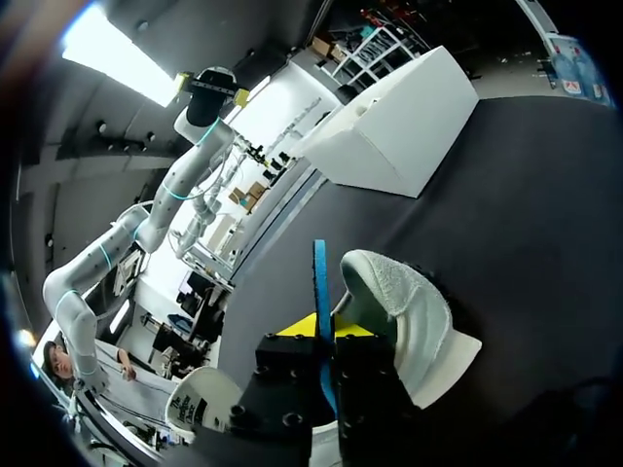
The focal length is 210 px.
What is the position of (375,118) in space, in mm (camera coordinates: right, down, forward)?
(61, -150, 217)

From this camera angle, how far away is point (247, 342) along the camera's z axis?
0.42m

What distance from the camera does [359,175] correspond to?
0.38m

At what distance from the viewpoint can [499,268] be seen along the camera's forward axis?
0.425ft

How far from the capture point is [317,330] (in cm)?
9.5

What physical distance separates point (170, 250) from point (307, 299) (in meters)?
5.28

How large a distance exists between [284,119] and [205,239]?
331.6 centimetres

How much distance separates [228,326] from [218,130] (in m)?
0.64

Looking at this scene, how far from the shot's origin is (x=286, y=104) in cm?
377.3

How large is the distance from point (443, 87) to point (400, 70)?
7.30 inches

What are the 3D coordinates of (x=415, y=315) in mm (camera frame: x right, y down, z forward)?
(44, 38, 90)

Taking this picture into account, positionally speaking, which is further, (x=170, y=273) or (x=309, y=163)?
(x=170, y=273)

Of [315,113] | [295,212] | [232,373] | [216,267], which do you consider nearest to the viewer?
[232,373]

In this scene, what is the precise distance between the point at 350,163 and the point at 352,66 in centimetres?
456.1

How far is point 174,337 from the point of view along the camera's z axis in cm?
293.1

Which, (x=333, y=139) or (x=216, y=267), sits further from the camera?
(x=216, y=267)

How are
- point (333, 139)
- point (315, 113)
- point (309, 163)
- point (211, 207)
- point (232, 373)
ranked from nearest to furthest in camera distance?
point (333, 139) < point (232, 373) < point (309, 163) < point (211, 207) < point (315, 113)

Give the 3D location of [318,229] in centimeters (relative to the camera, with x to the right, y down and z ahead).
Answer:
(-1.8, -2.5, 49.0)

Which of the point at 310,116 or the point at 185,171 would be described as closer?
the point at 185,171

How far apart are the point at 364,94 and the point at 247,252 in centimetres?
100.2

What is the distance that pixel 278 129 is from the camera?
391.2cm

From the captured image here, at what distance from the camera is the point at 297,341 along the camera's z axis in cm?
8.3

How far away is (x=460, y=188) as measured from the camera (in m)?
0.22
